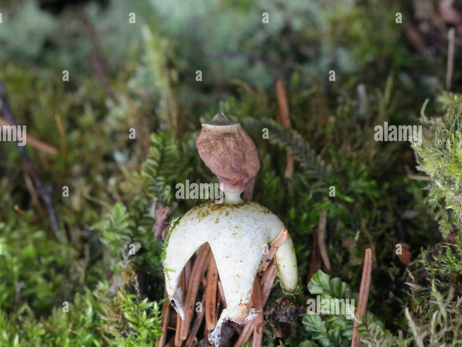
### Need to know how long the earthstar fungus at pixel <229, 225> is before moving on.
It measures roughly 3.2 cm.

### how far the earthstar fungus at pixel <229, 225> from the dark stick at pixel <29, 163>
5.3 cm

